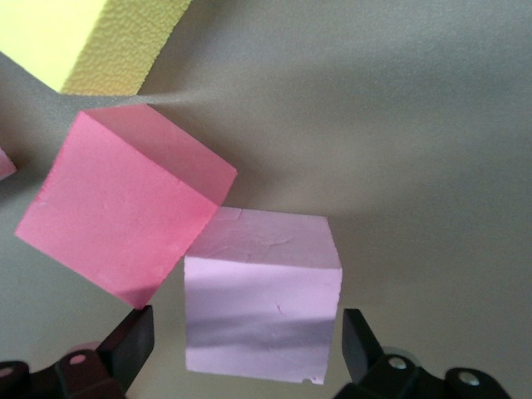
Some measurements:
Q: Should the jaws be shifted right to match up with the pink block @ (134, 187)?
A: nope
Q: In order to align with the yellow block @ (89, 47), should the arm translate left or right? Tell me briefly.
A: To bring the tool in line with the yellow block @ (89, 47), nudge it left.
